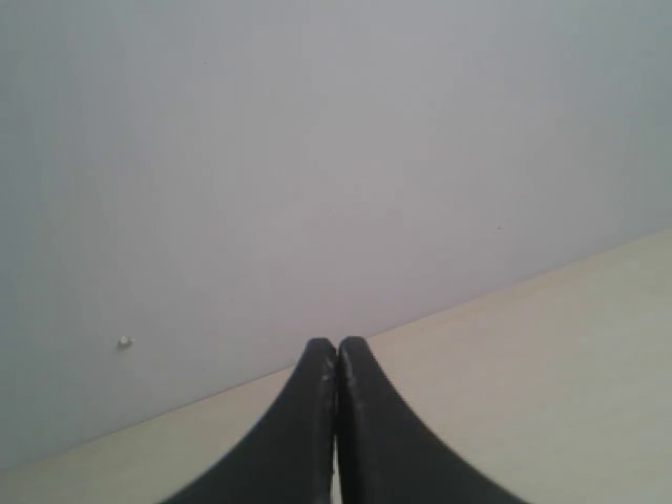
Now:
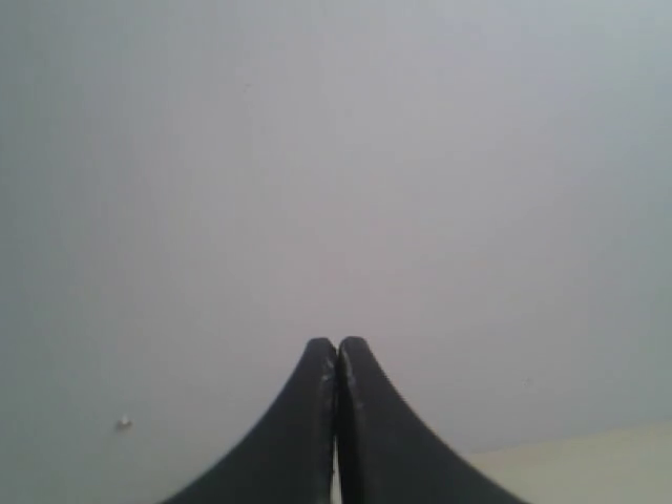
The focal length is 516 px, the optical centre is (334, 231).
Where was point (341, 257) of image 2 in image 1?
[299, 138]
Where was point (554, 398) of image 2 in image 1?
[524, 241]
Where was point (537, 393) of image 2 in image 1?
[507, 239]
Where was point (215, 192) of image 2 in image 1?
[156, 90]
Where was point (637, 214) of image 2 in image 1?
[591, 42]
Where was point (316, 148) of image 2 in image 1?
[252, 24]
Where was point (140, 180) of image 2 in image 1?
[74, 89]
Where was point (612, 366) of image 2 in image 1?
[576, 201]
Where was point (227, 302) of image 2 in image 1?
[194, 203]
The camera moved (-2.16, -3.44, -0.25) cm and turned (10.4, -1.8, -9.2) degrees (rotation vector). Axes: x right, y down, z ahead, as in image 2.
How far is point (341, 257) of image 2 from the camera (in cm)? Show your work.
In image 1: (299, 138)
Lens distortion: small
With the camera's turn undone = (299, 138) rotated by (-10.4, 1.8, 9.2) degrees = (323, 229)
Parallax in y = 229 - 257 = -28 px
Pixels from centre = 229 - 231 = -2 px
Depth = (focal length × move down - pixels from centre × move ahead) / parallax = (516 × (-3.44) - (-2) × (-0.25)) / (-28) = (-1775.04 - 0.5) / (-28) = -1775.54 / (-28) = 63.4 cm
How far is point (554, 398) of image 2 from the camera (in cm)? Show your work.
In image 1: (524, 241)
Lens distortion: small
With the camera's turn undone = (524, 241) rotated by (-10.4, 1.8, 9.2) degrees = (536, 370)
Parallax in y = 370 - 398 = -28 px
Pixels from centre = 370 - 231 = 139 px
Depth = (focal length × move down - pixels from centre × move ahead) / parallax = (516 × (-3.44) - 139 × (-0.25)) / (-28) = (-1775.04 - (-34.75)) / (-28) = -1740.29 / (-28) = 62.2 cm
